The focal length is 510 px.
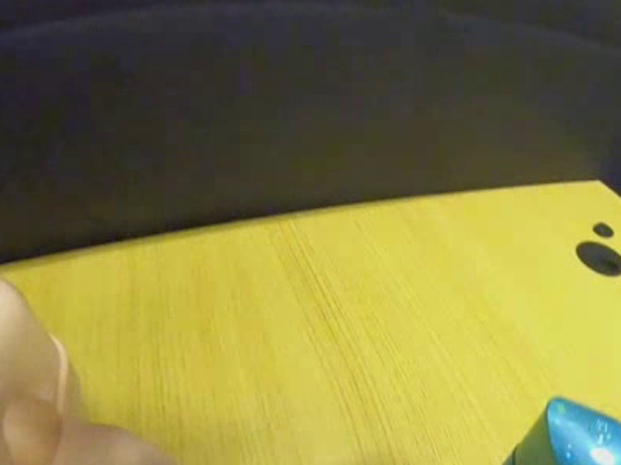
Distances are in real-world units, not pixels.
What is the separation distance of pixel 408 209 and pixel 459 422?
0.812 feet

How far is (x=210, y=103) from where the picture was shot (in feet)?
1.174

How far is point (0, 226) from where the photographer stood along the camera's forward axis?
37.1 cm

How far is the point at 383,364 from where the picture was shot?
12.96 inches

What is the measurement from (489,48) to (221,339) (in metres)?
0.353

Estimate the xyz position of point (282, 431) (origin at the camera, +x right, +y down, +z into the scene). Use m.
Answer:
(-0.014, 0.137, 0.282)

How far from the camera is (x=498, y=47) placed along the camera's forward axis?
390 millimetres

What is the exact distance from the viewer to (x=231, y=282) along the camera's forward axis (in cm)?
39.0

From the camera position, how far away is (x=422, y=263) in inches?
16.32

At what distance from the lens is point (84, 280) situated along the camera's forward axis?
38.7 cm

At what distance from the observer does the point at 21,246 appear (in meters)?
0.389

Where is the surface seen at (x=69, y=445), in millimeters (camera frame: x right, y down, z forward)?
(-74, 75, 129)

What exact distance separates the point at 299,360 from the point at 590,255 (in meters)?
0.320

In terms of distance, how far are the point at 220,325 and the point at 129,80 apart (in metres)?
0.213

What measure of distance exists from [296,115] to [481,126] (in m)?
0.188

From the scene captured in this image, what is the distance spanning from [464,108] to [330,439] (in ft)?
1.111

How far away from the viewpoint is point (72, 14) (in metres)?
0.270

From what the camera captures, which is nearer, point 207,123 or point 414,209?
point 207,123

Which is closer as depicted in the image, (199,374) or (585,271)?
(199,374)

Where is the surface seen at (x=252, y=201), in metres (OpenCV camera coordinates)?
(-0.050, -0.032, 0.438)

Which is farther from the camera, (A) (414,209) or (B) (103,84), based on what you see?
(A) (414,209)
